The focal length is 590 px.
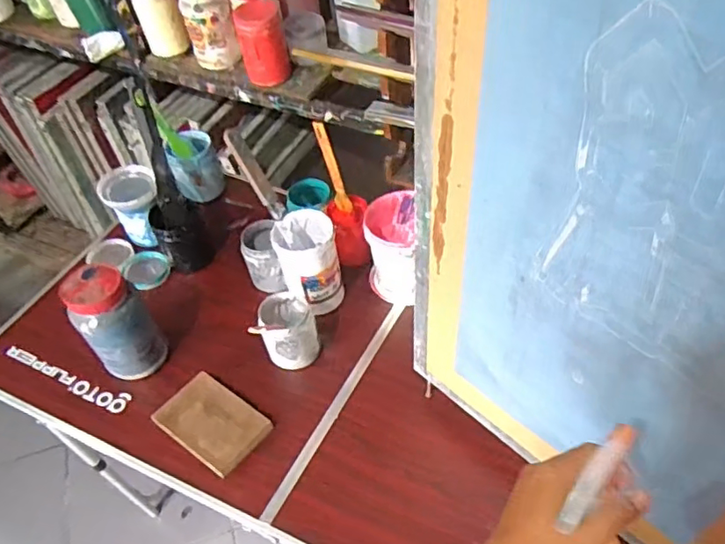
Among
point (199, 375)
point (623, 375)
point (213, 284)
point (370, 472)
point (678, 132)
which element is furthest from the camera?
point (213, 284)

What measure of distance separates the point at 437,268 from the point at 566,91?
0.894 ft

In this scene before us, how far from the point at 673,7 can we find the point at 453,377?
50.7 cm

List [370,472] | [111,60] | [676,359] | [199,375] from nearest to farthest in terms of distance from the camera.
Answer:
[676,359]
[370,472]
[199,375]
[111,60]

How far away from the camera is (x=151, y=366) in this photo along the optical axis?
932 millimetres

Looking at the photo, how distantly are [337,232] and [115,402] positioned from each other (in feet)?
1.472

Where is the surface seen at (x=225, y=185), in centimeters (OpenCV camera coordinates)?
(-26.8, -16.1, 122.9)

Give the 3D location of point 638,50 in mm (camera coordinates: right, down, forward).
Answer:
(167, -130, 364)

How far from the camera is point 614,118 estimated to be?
0.397m

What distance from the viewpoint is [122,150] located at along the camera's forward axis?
1622mm

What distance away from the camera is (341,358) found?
0.949m

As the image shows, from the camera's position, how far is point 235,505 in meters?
0.774

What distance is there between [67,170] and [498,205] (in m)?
1.516

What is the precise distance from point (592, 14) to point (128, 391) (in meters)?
0.820

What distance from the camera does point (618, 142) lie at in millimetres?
403

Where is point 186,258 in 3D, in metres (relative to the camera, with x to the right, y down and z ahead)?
(-0.310, -0.015, 1.089)

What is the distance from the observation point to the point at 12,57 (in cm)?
167.6

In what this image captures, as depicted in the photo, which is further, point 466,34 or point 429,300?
point 429,300

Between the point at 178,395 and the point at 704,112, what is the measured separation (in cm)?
77.9

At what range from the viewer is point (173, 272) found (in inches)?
43.20

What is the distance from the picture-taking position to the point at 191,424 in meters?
0.851

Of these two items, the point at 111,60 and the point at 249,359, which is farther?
the point at 111,60
